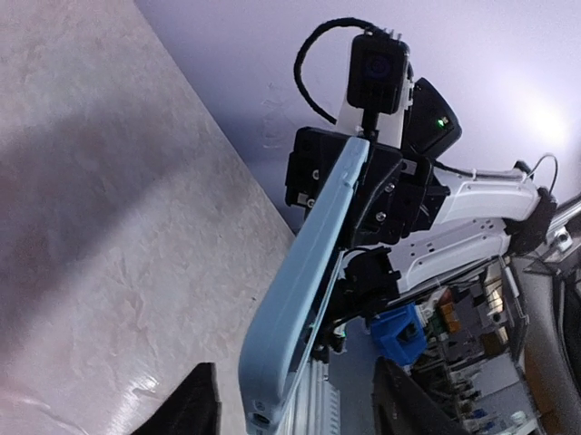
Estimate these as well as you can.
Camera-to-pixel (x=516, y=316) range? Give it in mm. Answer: 613
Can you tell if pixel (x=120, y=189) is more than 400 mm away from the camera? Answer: No.
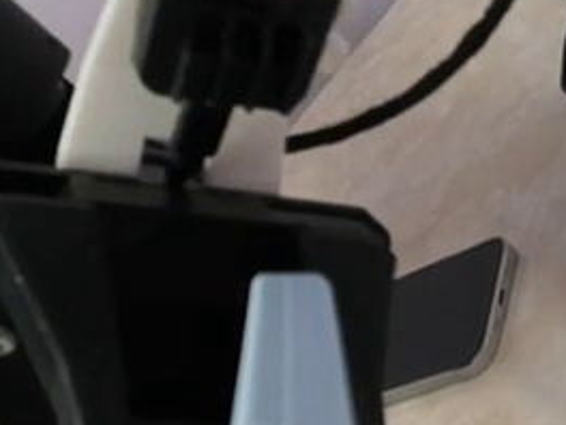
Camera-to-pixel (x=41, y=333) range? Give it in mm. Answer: 181
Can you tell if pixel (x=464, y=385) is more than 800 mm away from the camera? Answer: No.
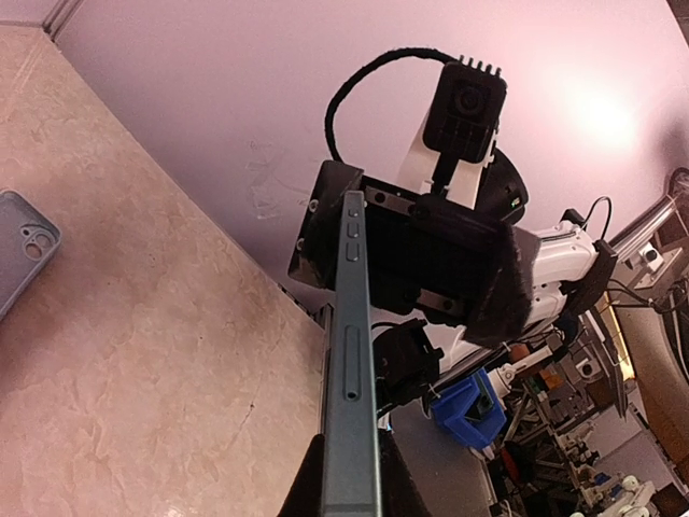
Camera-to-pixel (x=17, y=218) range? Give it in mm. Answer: 238
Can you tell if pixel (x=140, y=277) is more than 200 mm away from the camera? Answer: Yes.
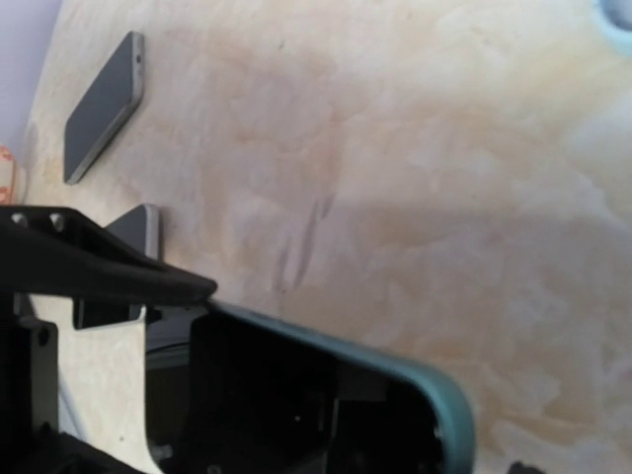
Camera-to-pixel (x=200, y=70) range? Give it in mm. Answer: 282
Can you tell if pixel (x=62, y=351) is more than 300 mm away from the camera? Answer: Yes.
